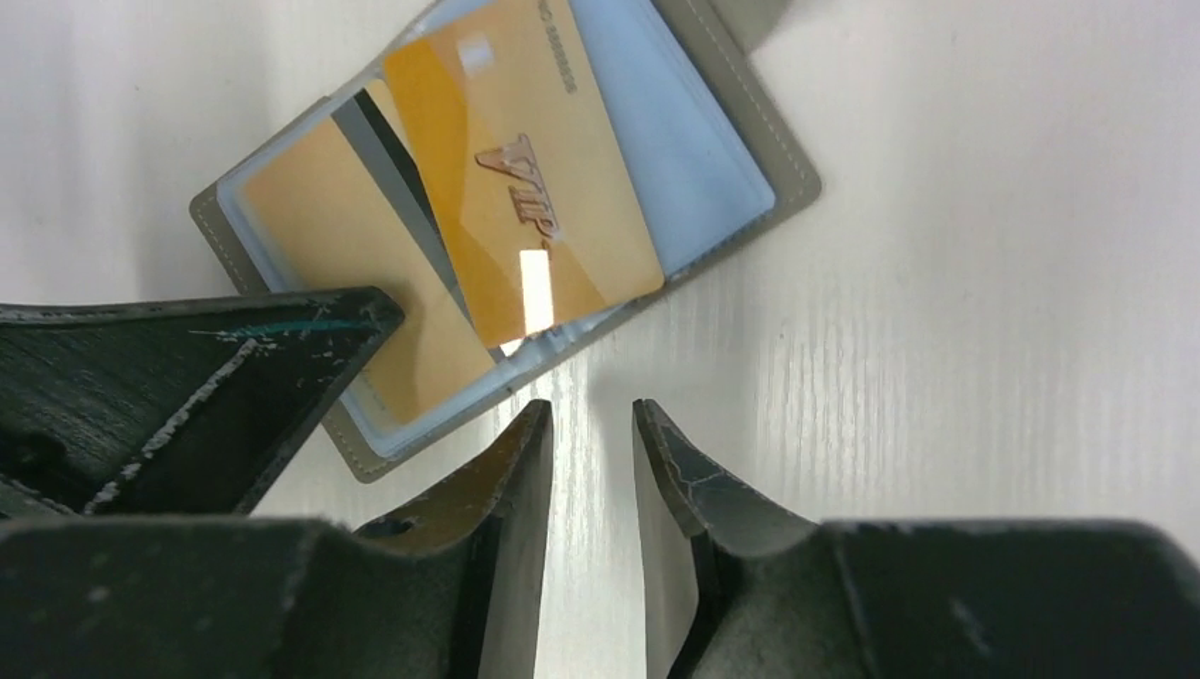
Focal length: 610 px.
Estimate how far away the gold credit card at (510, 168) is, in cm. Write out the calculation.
Real size: about 5.4 cm
Endpoints: (429, 197), (612, 133)
Size in pixels = sqrt((612 - 429)^2 + (197 - 133)^2) = 194 px
Depth = focal length * real size / size in pixels = 610 * 5.4 / 194 = 17.0 cm
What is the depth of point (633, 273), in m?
0.160
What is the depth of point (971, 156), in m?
0.151
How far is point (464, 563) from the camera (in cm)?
5.5
